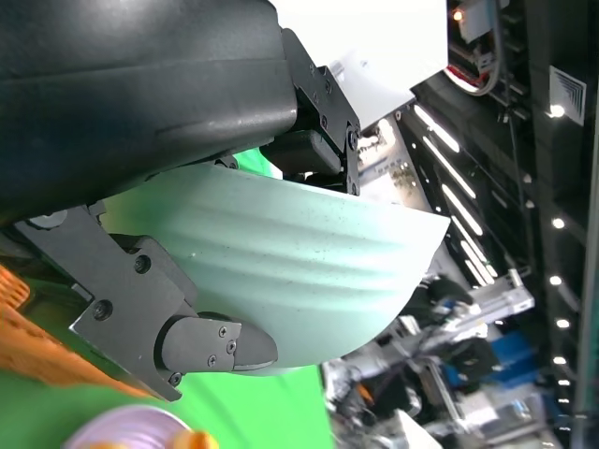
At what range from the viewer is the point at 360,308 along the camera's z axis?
0.534 feet

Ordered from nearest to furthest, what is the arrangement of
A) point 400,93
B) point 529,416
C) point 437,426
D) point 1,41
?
point 1,41
point 400,93
point 437,426
point 529,416

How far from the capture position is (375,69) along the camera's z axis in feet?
4.281

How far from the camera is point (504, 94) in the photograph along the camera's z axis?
177.36 inches

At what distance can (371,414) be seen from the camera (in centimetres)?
280.0

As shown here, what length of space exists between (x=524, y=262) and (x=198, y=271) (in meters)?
6.980

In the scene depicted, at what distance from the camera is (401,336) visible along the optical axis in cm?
261.0

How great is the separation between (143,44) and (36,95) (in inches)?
0.88

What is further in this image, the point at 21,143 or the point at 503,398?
the point at 503,398

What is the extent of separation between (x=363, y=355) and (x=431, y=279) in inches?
33.97

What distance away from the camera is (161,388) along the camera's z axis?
104 millimetres

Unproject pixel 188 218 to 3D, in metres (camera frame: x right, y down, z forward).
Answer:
(-0.041, -0.002, 0.129)

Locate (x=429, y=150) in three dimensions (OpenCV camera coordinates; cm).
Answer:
(191.2, -117.1, 566.6)

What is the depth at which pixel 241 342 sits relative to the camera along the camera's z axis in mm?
132

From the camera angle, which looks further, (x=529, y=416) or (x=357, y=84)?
(x=529, y=416)

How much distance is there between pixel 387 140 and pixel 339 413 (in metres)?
3.864

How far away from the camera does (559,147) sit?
157.49 inches

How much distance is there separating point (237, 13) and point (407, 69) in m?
2.280

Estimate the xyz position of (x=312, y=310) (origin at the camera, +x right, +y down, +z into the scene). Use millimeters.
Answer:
(3, 35, 153)

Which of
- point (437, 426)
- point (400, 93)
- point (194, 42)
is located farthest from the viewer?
point (437, 426)

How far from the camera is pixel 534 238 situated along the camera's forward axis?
5484 mm

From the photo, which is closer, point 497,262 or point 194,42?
point 194,42

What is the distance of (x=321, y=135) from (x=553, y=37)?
417.3 centimetres
